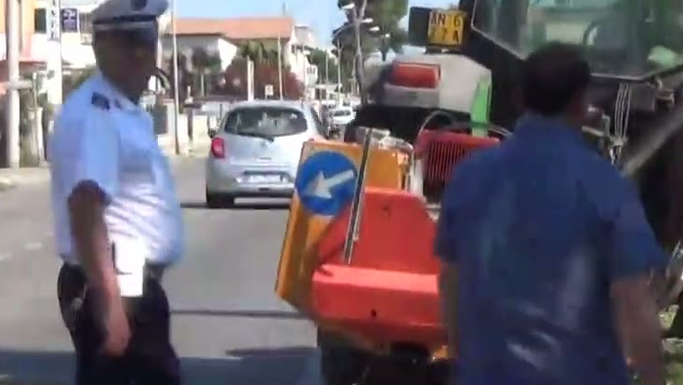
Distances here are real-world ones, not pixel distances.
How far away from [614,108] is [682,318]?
118 cm

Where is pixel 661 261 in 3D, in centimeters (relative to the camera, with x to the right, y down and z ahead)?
(79, 17, 473)

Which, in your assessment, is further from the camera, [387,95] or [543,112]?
[387,95]

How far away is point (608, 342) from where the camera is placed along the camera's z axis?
479 centimetres

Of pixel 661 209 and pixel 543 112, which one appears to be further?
pixel 661 209

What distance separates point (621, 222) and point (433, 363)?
159 inches

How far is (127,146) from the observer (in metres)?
5.50

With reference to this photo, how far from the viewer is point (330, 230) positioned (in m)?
8.35

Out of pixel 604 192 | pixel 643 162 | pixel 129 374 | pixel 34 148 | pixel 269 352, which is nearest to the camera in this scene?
pixel 604 192

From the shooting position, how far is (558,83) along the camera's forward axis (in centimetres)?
478

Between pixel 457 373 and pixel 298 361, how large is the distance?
6291 millimetres

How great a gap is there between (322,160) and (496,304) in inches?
145

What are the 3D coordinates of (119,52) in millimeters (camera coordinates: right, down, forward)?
(-646, -407, 5617)

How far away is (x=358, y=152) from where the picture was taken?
8.38m

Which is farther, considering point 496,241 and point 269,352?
point 269,352

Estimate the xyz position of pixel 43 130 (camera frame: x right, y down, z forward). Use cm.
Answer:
(-788, -164, 5115)

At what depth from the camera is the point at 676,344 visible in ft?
35.8

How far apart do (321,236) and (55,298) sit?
715 centimetres

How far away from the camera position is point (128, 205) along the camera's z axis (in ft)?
18.1

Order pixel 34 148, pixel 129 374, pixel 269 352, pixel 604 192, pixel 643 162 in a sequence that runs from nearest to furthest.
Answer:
pixel 604 192 → pixel 129 374 → pixel 643 162 → pixel 269 352 → pixel 34 148

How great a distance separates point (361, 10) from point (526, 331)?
13.5 meters

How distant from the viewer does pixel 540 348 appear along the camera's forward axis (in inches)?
187

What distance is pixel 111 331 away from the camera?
5358 mm
